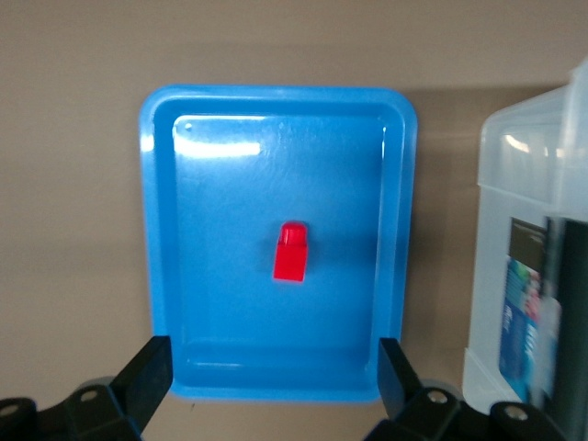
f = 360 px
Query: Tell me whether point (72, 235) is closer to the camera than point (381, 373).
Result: no
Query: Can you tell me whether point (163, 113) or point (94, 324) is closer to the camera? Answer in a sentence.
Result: That's point (163, 113).
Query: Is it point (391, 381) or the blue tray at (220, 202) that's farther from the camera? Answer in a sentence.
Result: My answer is the blue tray at (220, 202).
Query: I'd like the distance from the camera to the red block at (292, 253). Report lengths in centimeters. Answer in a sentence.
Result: I'd say 35.4 centimeters.
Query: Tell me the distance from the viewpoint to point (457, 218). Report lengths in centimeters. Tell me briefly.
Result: Approximately 38.2 centimeters.
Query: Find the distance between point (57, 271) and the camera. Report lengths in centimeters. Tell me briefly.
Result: Estimated at 39.2 centimeters.
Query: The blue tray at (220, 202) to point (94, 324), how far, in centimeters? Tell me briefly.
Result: Straight line: 20.6 centimeters.
